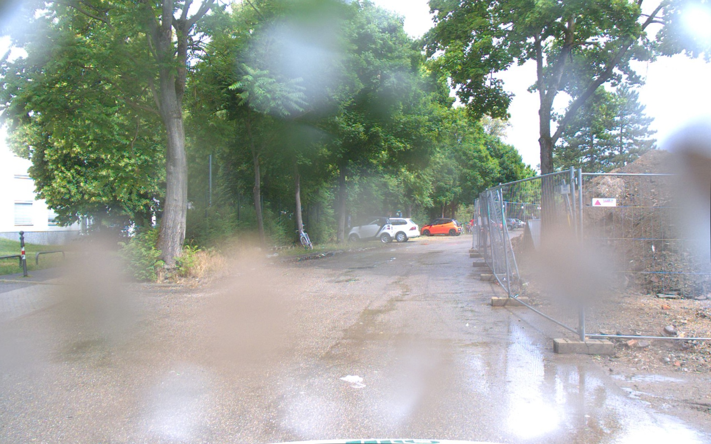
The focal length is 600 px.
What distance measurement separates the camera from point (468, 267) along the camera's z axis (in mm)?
16668

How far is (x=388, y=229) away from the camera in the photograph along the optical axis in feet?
116

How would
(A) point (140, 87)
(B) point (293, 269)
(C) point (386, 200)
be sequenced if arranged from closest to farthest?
(A) point (140, 87) < (B) point (293, 269) < (C) point (386, 200)

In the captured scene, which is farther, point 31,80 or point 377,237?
point 377,237

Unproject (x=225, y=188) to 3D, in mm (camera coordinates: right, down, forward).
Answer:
(-5281, -1120, 23216)

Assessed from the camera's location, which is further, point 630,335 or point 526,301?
point 526,301

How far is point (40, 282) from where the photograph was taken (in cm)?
1398

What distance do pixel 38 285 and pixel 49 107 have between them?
12.4 feet

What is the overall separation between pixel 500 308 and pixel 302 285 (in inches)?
195

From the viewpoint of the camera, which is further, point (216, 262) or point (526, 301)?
point (216, 262)

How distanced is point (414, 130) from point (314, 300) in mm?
17736

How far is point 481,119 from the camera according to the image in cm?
1882

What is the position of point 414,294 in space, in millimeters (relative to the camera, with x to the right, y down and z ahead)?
(1056, 1435, 11843)

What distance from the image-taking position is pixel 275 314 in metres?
9.55

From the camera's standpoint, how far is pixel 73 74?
1252 cm

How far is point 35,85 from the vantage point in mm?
12963

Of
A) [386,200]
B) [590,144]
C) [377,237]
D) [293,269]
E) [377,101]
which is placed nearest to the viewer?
[293,269]

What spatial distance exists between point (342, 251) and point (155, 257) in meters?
12.1

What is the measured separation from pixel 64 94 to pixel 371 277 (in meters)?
7.98

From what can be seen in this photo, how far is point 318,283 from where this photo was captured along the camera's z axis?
13658mm

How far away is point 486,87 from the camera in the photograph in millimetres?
18402

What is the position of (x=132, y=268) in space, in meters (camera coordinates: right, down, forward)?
(-4.99, 1.04, 13.02)

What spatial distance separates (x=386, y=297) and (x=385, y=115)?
14.7 meters
